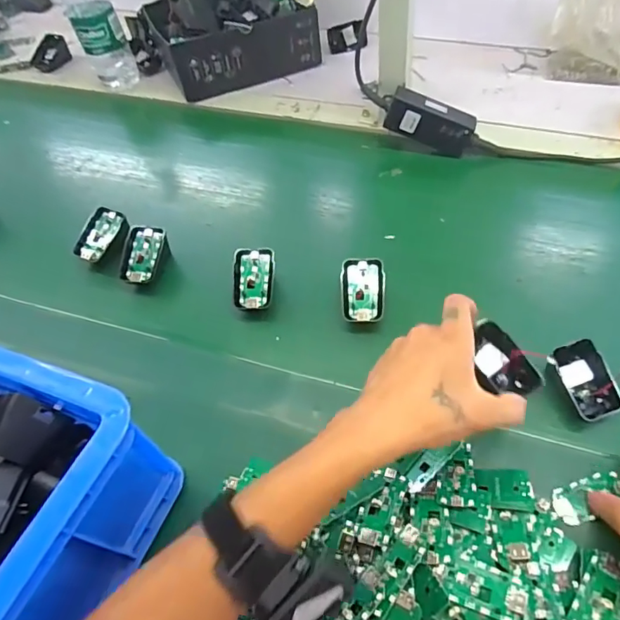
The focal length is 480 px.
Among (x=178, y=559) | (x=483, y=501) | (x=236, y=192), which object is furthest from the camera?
(x=236, y=192)

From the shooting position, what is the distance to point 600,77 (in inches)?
27.81

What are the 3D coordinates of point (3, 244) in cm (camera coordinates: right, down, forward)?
(-44.4, -9.7, 73.8)

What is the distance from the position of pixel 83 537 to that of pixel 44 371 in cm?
11.1

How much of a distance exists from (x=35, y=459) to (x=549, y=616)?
14.49 inches

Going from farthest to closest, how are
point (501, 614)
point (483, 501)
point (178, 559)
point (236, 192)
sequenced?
point (236, 192) > point (483, 501) > point (501, 614) > point (178, 559)

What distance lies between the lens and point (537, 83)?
72.3 centimetres

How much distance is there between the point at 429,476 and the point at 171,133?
2.460 ft

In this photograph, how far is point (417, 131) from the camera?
0.634 meters

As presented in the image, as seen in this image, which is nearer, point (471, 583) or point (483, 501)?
point (471, 583)

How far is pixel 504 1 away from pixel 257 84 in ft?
1.459

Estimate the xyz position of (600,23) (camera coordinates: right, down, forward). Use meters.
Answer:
(0.408, -0.402, 0.641)

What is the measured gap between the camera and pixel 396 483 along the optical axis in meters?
0.396

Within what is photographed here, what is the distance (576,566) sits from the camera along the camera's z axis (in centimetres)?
35.1

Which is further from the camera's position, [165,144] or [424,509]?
[165,144]

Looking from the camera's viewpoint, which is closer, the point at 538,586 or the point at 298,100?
the point at 538,586

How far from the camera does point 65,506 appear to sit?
0.958ft

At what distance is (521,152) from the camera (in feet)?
2.037

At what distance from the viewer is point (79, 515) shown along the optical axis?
12.21 inches

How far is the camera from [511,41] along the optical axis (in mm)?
826

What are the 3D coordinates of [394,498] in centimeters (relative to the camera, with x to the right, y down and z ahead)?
(6.9, 15.2, 38.8)

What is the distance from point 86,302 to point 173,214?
0.517 feet

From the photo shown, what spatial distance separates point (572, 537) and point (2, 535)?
1.296 feet
